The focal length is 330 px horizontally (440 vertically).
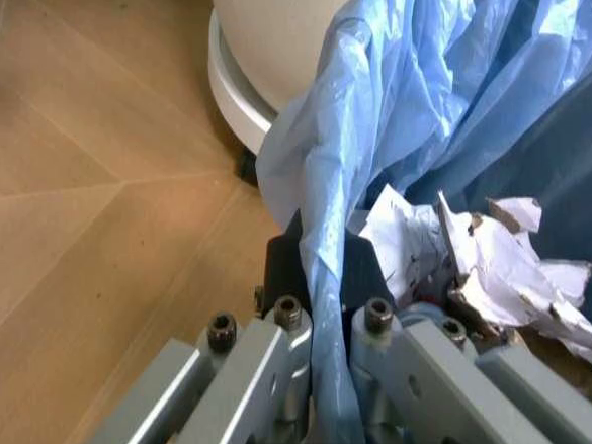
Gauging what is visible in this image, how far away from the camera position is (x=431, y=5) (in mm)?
156

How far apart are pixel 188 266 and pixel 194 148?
0.529 ft

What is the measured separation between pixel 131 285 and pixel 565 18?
1.502ft

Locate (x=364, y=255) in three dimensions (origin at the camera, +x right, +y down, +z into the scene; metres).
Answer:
(0.024, 0.009, 0.118)

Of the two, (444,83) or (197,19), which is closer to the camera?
(444,83)

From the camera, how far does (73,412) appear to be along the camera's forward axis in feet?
1.177

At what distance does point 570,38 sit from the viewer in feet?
0.537

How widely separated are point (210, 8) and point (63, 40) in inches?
11.07

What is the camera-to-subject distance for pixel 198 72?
60.9 cm

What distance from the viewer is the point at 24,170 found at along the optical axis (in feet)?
1.481

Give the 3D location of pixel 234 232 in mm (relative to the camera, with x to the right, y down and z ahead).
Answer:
(-95, 12, 497)

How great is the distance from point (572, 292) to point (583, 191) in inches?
1.77

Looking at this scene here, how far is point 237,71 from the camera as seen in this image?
19.11 inches

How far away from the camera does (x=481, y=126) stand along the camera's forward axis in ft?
0.642

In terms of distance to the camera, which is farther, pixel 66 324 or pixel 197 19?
pixel 197 19

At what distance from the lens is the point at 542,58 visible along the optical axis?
171mm

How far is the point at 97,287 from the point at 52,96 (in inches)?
10.76

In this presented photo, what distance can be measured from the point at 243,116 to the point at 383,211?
0.322m

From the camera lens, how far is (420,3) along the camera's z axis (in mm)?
156

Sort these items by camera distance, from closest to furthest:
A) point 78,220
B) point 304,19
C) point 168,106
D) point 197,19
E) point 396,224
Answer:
point 396,224 < point 304,19 < point 78,220 < point 168,106 < point 197,19

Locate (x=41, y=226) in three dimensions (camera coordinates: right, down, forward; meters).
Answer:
(-0.341, 0.004, 0.426)

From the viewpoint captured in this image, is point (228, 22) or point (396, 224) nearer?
point (396, 224)

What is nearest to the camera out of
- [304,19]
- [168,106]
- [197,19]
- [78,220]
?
[304,19]
